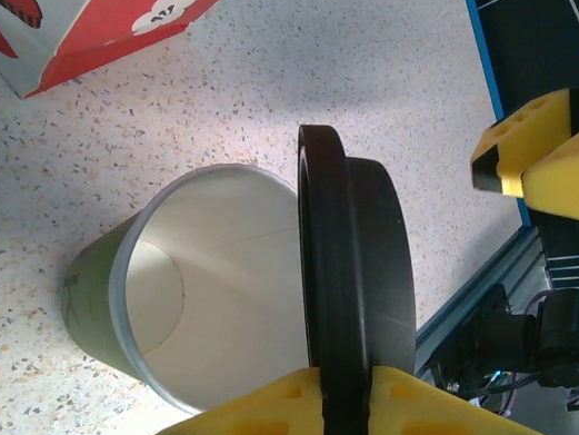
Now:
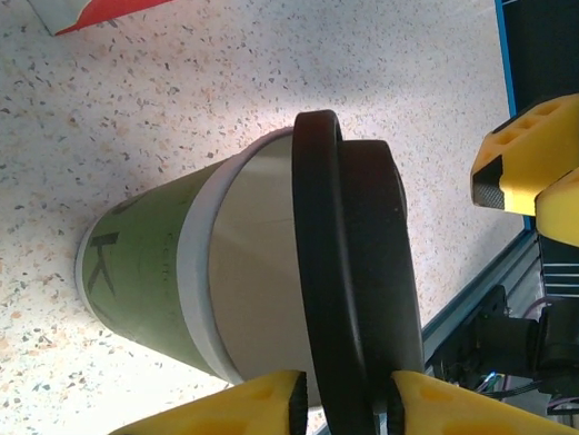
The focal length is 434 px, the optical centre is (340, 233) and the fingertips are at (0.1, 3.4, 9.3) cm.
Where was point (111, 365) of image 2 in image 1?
[97, 387]
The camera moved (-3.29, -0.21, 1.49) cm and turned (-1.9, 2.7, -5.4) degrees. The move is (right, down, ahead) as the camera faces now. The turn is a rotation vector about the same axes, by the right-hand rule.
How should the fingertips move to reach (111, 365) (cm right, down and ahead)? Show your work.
In image 1: (97, 387)
Lens distortion: small
Corrected for the turn = (97, 387) rotated by (1.9, -2.7, 5.4) degrees = (59, 350)
Disparity in x = 59 - 111 = -52 px
Pixels from centre = 59 - 340 = -281 px
Depth = (focal length * move right - pixels from centre * move ahead) / disparity = (434 * (-3.29) - (-281) * 1.49) / (-52) = (-1427.86 - (-418.69)) / (-52) = -1009.17 / (-52) = 19.4 cm
Right of the camera = (x - centre x) * depth / focal length = (111 - 340) * 19.4 / 434 = -10.2 cm
Down from the camera = (y - centre y) * depth / focal length = (365 - 233) * 19.4 / 434 = 5.9 cm
Offset = (right, down, depth) - fingertips = (-10.2, 5.9, 19.4) - (0.1, 3.4, 9.3) = (-10.3, 2.5, 10.1) cm
Between the fingers? no
